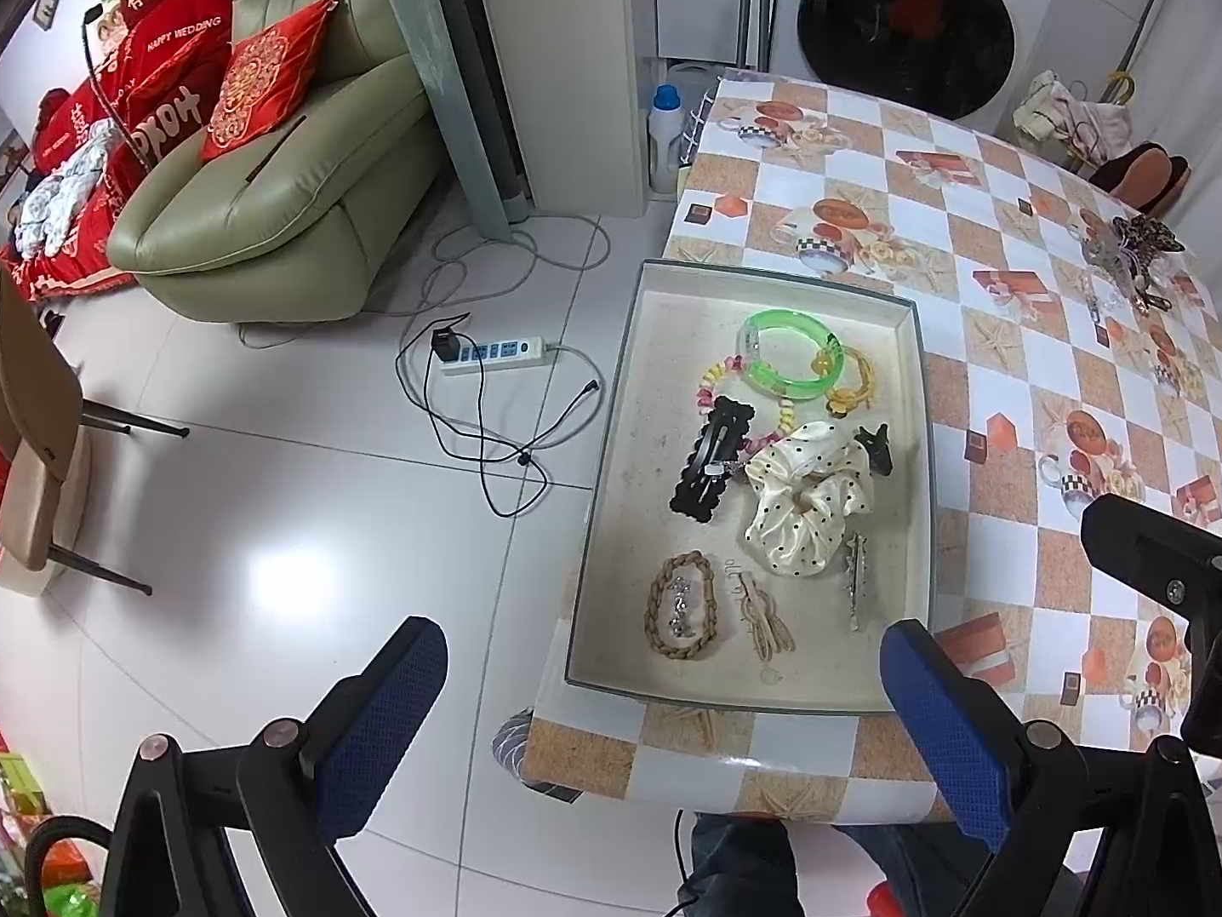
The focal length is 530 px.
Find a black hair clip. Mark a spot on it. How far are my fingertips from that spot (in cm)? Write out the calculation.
Where the fingertips would meet: at (662, 608), depth ≈ 13.1 cm
Black hair clip: at (710, 463), depth ≈ 33.1 cm
Ahead = object depth − fingertip depth = 33.1 − 13.1 = 20.0 cm
Right of the fingertips ≈ 3.0 cm
Down from the fingertips ≈ -4.0 cm
Total distance = √(ahead² + right² + down²) = √(20.0² + 3.0² + (-4.0)²) = 20.6 cm
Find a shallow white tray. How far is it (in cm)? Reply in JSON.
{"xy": [688, 313], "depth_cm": 38.6}
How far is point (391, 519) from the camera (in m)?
0.924
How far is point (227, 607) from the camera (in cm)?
85.5
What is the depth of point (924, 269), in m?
0.409
